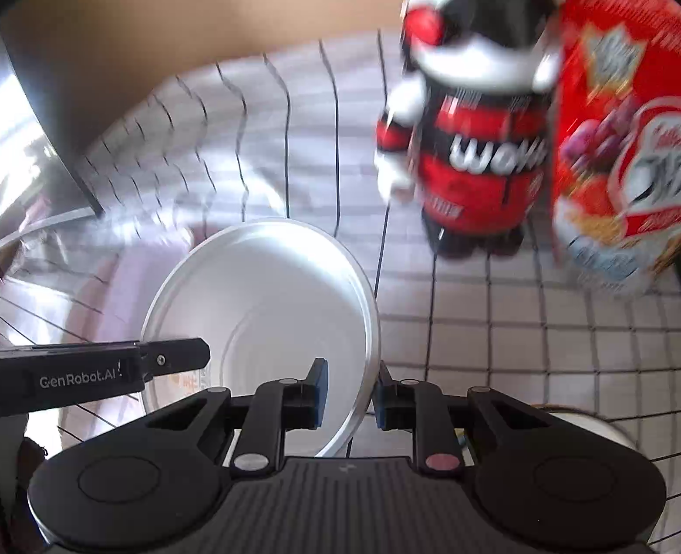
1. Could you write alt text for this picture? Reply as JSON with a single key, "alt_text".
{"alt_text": "A black robotic gripper at a round white dish on a grid-patterned cloth, with a red and black figure and a red snack package behind it."}
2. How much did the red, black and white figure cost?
I can't tell its price from the photo.
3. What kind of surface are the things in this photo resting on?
They are on a white cloth with a dark grid pattern.
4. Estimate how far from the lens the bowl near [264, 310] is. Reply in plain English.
Somewhere near 148 mm.
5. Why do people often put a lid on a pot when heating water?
To help it boil faster
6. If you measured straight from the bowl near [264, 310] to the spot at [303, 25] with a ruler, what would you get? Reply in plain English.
About 231 mm.
